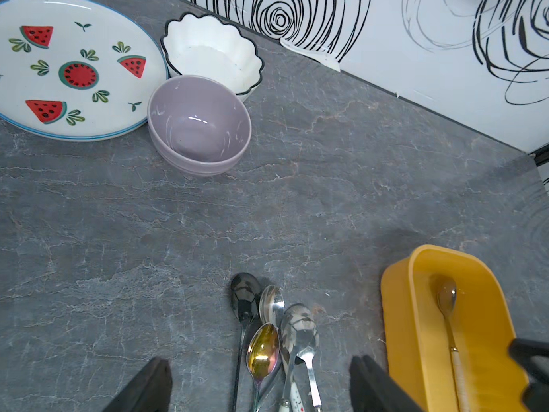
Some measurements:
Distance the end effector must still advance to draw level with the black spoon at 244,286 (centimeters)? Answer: Approximately 17.6 centimeters.
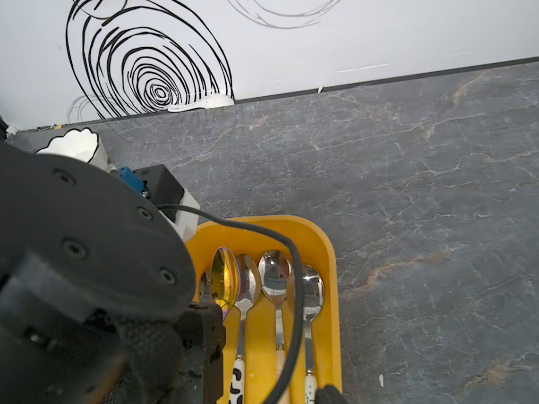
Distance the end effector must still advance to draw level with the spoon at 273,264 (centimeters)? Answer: Approximately 20.9 centimeters.
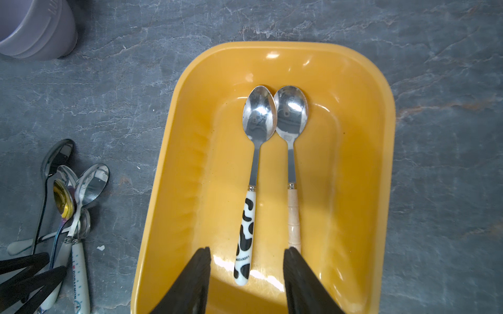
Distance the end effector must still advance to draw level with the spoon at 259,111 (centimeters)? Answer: Approximately 11.3 centimeters.
